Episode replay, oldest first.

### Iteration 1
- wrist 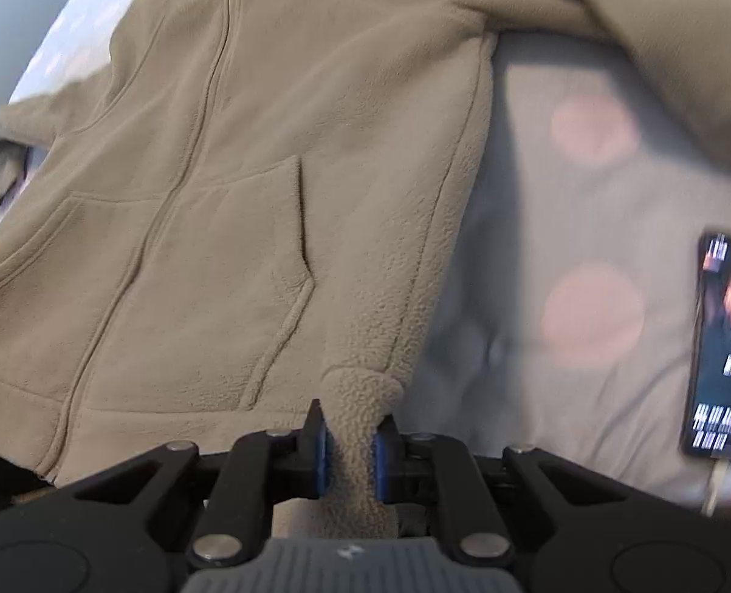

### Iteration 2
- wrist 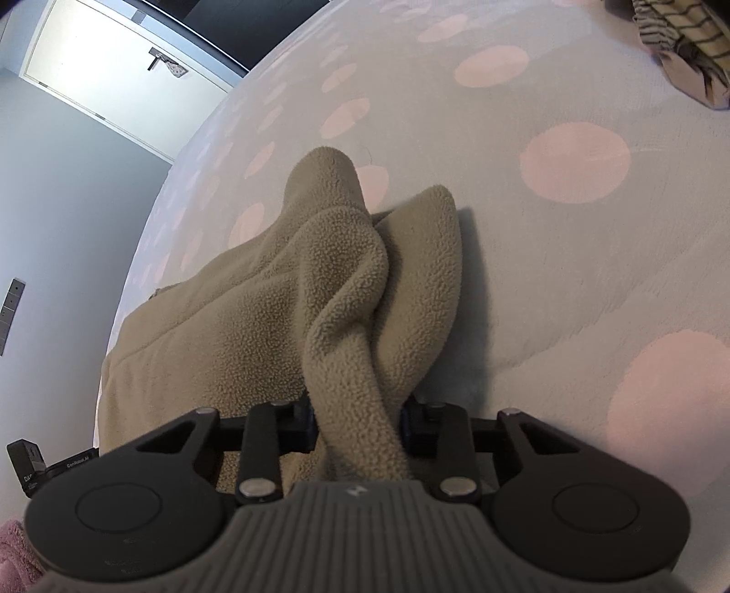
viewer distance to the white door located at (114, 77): 1497 mm
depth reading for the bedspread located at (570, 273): 149 mm
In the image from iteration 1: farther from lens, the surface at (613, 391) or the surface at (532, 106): The surface at (532, 106)
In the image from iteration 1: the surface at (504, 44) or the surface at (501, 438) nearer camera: The surface at (501, 438)
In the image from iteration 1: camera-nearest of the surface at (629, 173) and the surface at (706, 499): The surface at (706, 499)
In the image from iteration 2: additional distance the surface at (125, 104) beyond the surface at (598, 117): 1560 mm
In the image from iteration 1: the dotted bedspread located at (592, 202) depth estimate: 292 mm
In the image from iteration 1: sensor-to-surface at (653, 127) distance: 284 mm
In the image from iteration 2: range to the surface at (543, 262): 161 mm
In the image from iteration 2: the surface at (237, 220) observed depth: 438 mm
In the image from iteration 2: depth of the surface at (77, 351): 1327 mm
